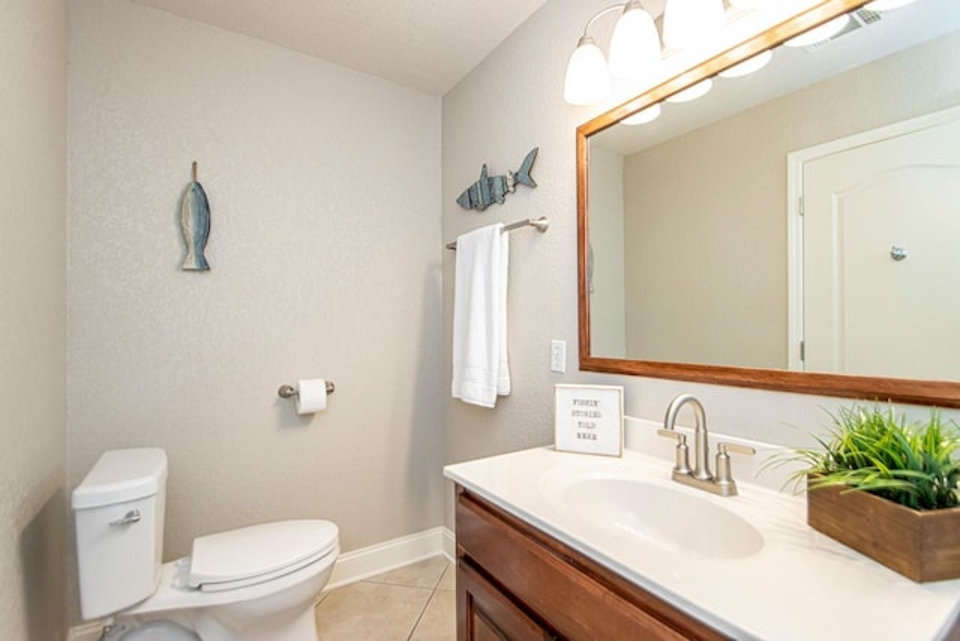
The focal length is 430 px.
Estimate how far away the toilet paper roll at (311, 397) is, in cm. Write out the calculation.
Opposite edges: (311, 378), (311, 414)
Physical span ≈ 15.0 cm
Apparent span = 414 - 378 = 36 px
Distance = focal length · physical span / apparent span = 430 · 15.0 / 36 = 179.2 cm
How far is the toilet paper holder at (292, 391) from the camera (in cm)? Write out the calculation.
Opposite edges: (277, 392), (335, 387)
Physical span ≈ 24.9 cm
Apparent span = √((335 - 277)² + (392 - 387)²) = 58 px
Distance = focal length · physical span / apparent span = 430 · 24.9 / 58 = 184.6 cm
